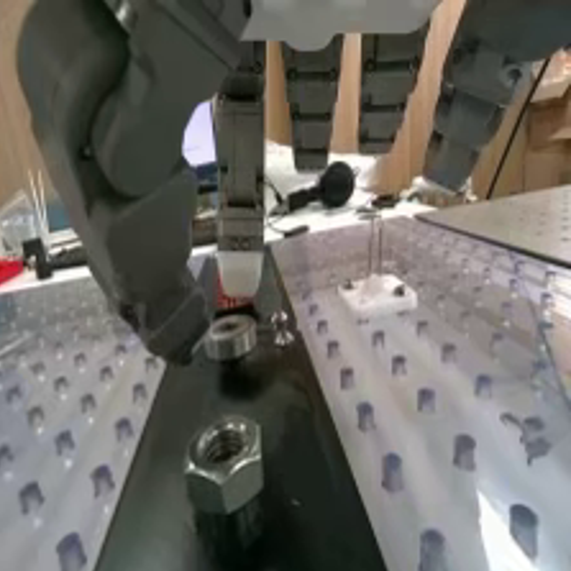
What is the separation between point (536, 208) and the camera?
0.382 meters

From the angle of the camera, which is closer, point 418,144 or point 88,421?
point 88,421

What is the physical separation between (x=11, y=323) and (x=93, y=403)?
0.188 meters

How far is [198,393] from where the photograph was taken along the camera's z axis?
147 mm

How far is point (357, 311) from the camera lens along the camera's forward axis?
0.205m

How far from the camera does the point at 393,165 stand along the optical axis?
2617mm

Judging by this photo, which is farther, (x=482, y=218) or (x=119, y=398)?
(x=482, y=218)

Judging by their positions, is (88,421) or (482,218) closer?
(88,421)

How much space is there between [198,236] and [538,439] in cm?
80.9

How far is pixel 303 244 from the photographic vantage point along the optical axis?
0.389m

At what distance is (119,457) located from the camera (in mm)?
134

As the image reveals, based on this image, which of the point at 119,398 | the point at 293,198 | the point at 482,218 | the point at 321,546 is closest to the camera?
the point at 321,546

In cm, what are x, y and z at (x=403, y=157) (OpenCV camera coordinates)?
(88.7, -72.7, 262.8)

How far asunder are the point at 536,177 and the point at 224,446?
135.80 inches

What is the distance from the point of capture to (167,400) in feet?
0.476

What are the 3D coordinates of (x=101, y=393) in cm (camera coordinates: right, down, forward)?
(-9.3, 4.1, 17.7)

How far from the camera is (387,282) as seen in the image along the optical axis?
22.1cm

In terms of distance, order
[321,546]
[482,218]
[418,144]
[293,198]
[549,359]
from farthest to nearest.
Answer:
[418,144]
[293,198]
[482,218]
[549,359]
[321,546]

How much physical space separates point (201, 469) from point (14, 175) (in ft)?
10.049

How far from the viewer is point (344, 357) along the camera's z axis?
171 millimetres

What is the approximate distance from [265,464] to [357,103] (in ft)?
8.636

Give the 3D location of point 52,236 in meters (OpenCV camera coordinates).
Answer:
(-0.884, -0.139, 1.327)

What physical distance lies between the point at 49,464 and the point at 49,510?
0.024 meters
